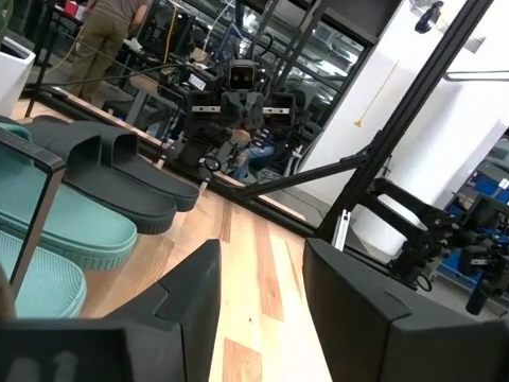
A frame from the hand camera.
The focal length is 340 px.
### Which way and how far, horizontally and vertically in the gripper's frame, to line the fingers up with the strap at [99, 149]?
left: 6.9 inches, down: 1.4 inches

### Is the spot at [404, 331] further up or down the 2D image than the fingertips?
down

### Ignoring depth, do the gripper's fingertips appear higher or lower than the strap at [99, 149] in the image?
lower

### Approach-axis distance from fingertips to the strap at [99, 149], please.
12.4 inches

